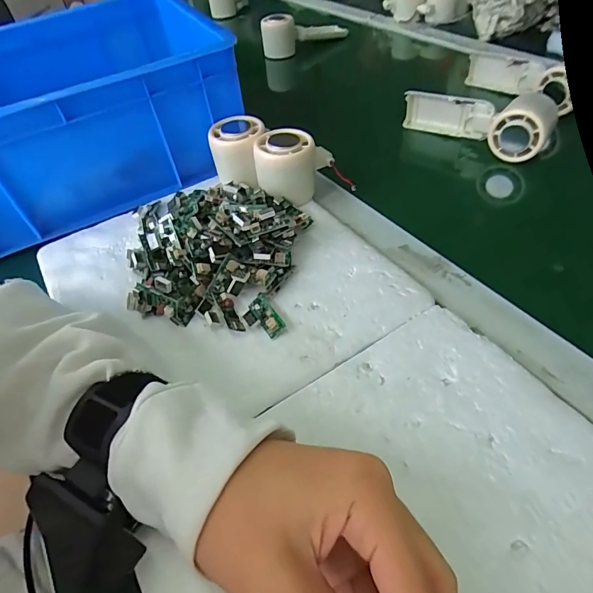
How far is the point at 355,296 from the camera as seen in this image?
12.66 inches

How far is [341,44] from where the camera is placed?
76.8cm

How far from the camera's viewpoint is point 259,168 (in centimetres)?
38.8

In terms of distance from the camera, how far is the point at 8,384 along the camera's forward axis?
221mm

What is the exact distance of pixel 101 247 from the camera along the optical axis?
1.283 feet

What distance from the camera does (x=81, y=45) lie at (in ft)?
1.60

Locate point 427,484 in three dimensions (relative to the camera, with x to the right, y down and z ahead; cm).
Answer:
(7.0, 10.1, 22.7)

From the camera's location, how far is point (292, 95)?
0.79 metres

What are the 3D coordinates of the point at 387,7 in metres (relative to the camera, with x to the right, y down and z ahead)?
(0.171, -0.542, 0.792)

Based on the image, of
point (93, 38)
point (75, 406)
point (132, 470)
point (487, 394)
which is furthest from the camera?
point (93, 38)

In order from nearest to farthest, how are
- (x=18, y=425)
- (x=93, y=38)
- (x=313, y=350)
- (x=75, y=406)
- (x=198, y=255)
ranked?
1. (x=75, y=406)
2. (x=18, y=425)
3. (x=313, y=350)
4. (x=198, y=255)
5. (x=93, y=38)

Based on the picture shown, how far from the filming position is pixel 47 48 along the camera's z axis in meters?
0.49

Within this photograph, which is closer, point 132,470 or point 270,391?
point 132,470

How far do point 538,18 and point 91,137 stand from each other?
27.49 inches

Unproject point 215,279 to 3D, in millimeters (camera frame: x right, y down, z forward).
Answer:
(-62, -13, 324)

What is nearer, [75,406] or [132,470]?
[132,470]

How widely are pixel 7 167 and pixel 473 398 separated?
417mm

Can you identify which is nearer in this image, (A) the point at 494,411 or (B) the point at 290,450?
(B) the point at 290,450

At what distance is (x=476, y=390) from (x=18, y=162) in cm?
41.0

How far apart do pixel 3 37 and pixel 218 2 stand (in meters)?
0.54

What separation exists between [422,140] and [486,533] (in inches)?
17.72

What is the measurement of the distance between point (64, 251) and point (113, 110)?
0.14 meters

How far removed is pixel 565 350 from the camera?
28.3 centimetres
